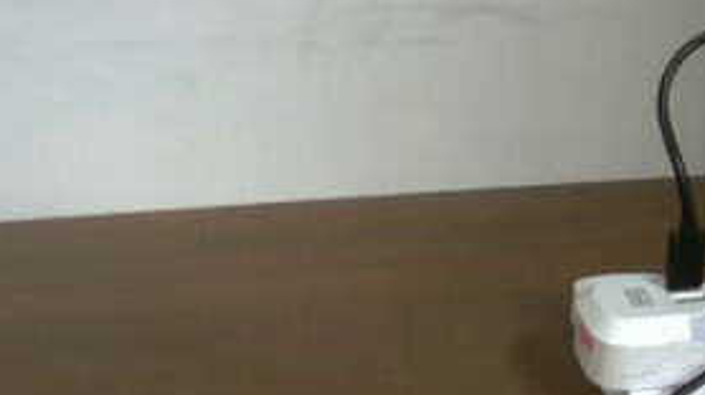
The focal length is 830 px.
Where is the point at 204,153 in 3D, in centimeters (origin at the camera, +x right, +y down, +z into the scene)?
(-11.0, -3.2, 61.9)

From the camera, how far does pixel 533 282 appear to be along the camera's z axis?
0.501 meters

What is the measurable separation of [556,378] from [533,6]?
28.3 cm

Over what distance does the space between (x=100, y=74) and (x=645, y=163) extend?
0.407m

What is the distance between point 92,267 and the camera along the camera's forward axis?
1.822 ft

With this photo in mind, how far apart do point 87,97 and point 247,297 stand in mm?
205

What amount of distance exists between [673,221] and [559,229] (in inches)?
3.09

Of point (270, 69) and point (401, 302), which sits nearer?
point (401, 302)

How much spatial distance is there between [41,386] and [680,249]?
1.065ft

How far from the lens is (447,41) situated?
0.592 meters

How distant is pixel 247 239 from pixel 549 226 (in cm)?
21.0

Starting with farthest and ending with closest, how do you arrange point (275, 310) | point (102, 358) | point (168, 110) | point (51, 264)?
point (168, 110), point (51, 264), point (275, 310), point (102, 358)

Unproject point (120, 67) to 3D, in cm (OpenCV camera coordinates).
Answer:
(-16.3, -9.0, 59.0)

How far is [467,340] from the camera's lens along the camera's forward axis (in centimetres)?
44.5

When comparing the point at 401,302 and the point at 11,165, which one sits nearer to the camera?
the point at 401,302

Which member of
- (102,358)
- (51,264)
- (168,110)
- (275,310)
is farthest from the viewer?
(168,110)

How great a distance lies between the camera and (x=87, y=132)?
60.9 centimetres

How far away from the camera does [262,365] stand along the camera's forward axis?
43.3 centimetres

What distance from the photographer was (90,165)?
0.619 m

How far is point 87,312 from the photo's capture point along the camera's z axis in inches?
19.56

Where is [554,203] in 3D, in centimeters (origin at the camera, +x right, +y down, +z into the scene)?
(14.7, 0.6, 60.4)

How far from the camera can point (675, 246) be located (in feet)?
1.179
